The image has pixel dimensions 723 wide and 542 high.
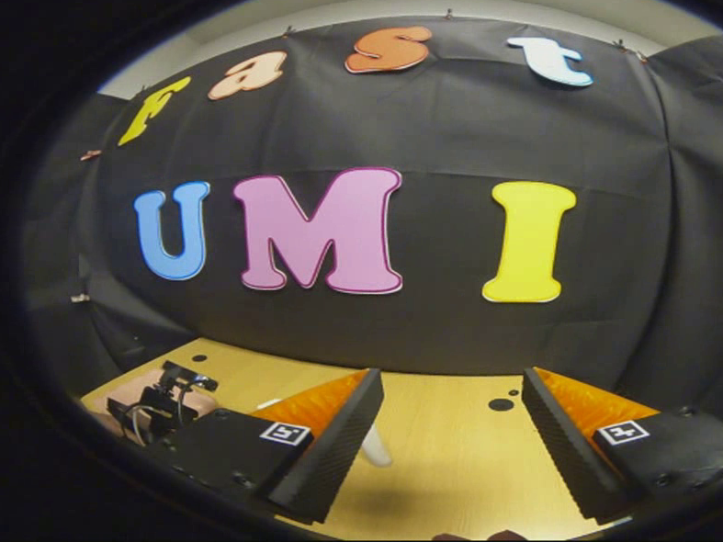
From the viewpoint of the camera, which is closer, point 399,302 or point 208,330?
point 399,302

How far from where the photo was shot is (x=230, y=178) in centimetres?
59.7

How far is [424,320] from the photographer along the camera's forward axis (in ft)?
1.995

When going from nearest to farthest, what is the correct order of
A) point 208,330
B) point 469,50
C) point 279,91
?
1. point 469,50
2. point 279,91
3. point 208,330

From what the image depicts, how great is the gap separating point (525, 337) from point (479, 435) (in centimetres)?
28.1

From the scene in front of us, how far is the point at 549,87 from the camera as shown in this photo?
1.352ft

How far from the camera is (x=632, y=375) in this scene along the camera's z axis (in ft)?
1.655

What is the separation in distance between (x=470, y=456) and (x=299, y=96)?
2.935 feet

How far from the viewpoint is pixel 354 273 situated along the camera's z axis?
0.600 m

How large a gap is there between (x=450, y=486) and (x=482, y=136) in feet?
2.422

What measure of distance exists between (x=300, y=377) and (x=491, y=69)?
948mm

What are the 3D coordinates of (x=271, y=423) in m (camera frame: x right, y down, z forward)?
(-0.034, 0.055, 0.081)

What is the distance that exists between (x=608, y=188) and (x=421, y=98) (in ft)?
1.522

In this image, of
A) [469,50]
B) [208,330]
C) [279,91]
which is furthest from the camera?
[208,330]

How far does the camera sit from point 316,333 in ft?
2.234

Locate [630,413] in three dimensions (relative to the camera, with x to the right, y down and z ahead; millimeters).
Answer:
(87, 60, 57)

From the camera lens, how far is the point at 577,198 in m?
0.460

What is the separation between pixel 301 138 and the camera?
21.68 inches

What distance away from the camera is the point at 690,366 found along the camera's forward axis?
349mm

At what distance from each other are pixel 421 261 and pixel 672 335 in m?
0.693

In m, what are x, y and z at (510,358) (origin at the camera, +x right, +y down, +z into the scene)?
(0.341, 0.244, 0.599)

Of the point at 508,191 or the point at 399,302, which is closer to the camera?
the point at 508,191
